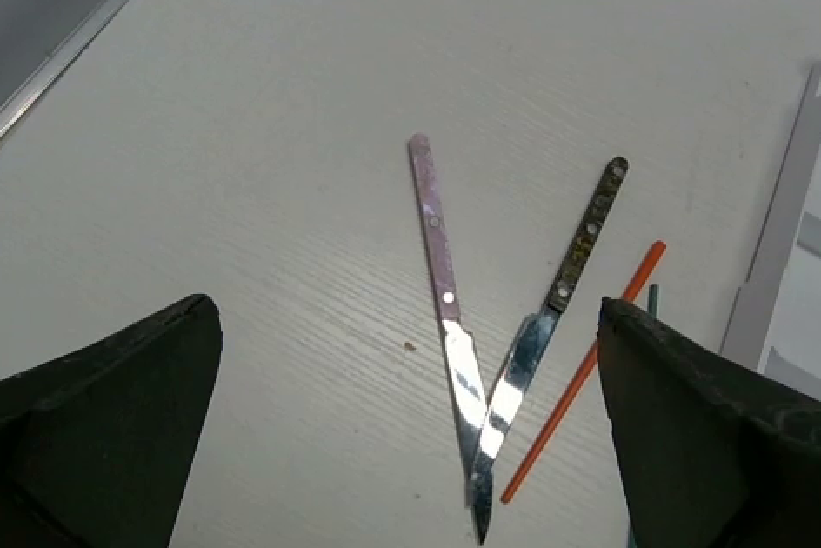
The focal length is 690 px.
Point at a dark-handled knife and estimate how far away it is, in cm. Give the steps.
Pixel: (538, 327)
Edges: (471, 508), (602, 174)
Size in pixels = sqrt((602 - 471)^2 + (508 - 174)^2) = 359 px
Real size: about 22.0 cm
Depth = focal length * real size / size in pixels = 690 * 22.0 / 359 = 42.3 cm
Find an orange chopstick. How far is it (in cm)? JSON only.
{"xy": [658, 249], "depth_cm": 43.5}
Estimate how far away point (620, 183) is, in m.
0.44
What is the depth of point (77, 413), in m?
0.09
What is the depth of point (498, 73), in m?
0.46
